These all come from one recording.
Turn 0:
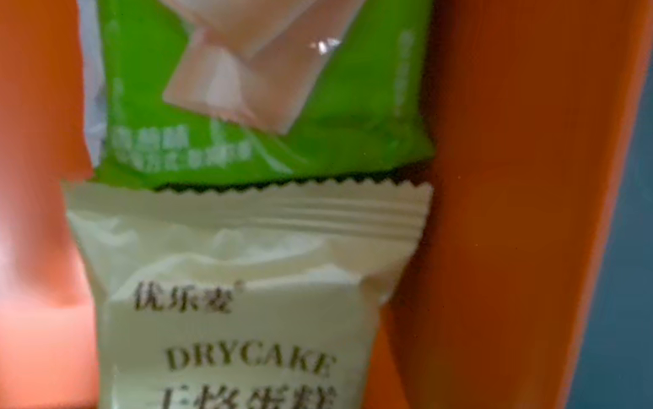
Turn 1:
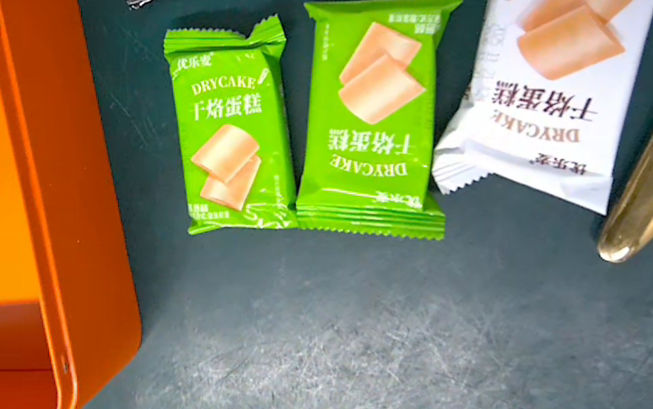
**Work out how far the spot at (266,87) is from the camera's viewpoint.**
Roughly 8.6 inches

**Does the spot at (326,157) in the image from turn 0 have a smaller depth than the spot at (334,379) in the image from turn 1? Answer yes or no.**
Yes

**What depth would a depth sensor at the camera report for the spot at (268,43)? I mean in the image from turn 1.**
Roughly 8.6 inches

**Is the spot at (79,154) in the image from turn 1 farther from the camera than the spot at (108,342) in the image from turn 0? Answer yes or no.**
Yes

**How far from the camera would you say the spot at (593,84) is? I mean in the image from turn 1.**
Roughly 8.1 inches

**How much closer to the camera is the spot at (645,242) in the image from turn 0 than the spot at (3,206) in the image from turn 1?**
4.2 inches

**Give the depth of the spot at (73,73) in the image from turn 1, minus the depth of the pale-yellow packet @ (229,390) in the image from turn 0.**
5.4 inches

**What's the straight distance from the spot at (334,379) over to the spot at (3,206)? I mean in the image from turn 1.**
Roughly 7.1 inches

